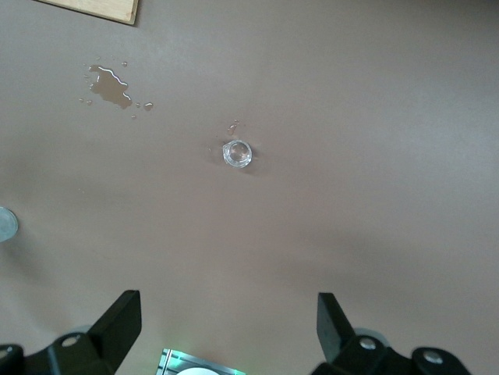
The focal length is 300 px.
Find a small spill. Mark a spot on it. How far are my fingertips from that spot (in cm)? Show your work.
Where the fingertips would meet: pixel (231, 298), depth ≈ 16.4 cm
Small spill: pixel (107, 86), depth ≈ 56.7 cm
Forward = object depth - fingertip depth = 56.7 - 16.4 = 40.3 cm
Right of the fingertips ≈ -26.1 cm
Down from the fingertips ≈ -25.4 cm
Distance = √(forward² + right² + down²) = √(40.3² + (-26.1)² + (-25.4)²) = 54.3 cm
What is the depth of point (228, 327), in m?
0.658
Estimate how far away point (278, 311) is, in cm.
64.3
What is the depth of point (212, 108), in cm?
56.5
